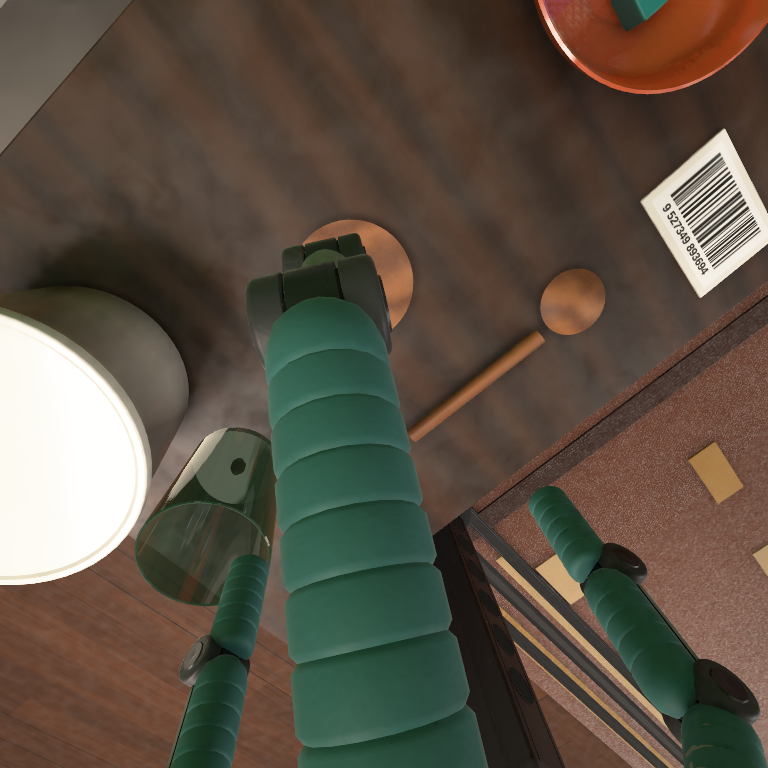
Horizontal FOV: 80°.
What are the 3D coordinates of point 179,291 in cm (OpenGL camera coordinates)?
(-16.3, 7.4, -36.5)

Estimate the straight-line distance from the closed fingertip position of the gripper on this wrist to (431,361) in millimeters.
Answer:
243

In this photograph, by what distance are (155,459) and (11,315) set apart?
0.118m

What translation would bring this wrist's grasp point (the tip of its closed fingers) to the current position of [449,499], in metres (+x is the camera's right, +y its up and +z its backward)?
(0.068, -0.088, -0.289)

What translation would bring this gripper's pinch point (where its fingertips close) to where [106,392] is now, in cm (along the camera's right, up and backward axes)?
(-15.4, 2.4, -8.2)

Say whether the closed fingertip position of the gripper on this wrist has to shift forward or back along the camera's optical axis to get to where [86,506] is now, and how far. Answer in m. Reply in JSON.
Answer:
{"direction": "forward", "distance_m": 0.108}

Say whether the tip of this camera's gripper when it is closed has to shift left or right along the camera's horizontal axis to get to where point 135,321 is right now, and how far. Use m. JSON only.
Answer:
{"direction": "left", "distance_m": 0.184}

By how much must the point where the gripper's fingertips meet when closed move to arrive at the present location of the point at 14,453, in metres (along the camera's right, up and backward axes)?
(-0.213, -0.011, -0.091)

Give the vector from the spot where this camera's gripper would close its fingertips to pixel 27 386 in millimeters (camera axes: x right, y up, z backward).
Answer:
(-195, 28, -78)

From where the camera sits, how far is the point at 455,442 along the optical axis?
440 mm

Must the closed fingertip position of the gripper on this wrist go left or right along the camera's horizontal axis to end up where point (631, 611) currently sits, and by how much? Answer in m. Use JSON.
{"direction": "right", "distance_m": 0.072}

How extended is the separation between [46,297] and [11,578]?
18.2cm

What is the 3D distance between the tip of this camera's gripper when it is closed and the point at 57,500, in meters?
0.227

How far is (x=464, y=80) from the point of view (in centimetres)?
33.2

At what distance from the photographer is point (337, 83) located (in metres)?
0.325

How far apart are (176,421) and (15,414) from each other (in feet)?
0.366

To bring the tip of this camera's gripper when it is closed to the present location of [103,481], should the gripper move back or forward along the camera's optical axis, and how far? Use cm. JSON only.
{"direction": "forward", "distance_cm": 10.3}

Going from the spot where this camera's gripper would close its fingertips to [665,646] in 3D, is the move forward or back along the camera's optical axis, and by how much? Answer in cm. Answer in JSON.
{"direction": "back", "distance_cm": 5.3}

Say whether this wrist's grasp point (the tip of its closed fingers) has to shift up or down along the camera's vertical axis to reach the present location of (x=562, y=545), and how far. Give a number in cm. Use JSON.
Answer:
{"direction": "down", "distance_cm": 2.8}

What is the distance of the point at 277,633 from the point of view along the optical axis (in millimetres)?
503
